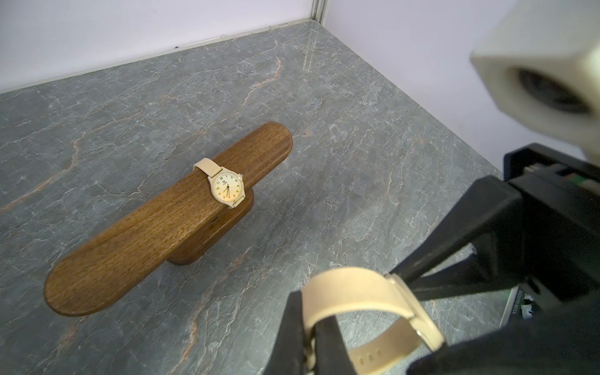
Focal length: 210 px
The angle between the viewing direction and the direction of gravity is 32 degrees.
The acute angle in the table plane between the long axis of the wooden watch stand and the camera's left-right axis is 50 degrees.
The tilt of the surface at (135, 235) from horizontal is 14 degrees.
